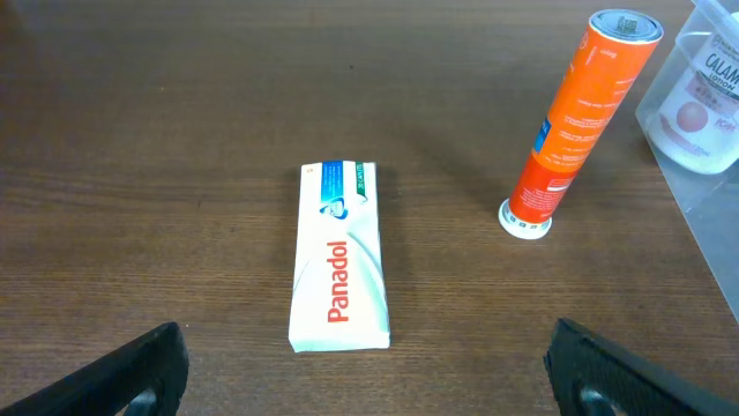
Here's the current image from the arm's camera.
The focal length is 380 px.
* **the white cap seen at column 524, row 230 depth:** 25 centimeters
* **width of the white Panadol box in scene:** 5 centimeters
